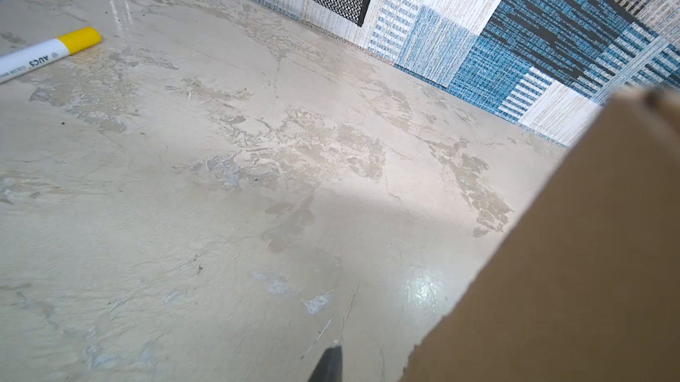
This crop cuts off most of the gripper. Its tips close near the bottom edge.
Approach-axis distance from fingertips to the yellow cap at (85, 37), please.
Counting only the direction the gripper points, the yellow cap at (85, 37) is ahead of the jaw tips by 265 millimeters.
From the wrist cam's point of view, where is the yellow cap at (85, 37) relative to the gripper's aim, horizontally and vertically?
In the wrist camera view, aligning the jaws with the yellow cap at (85, 37) takes a move of 294 millimeters to the left and 106 millimeters up.
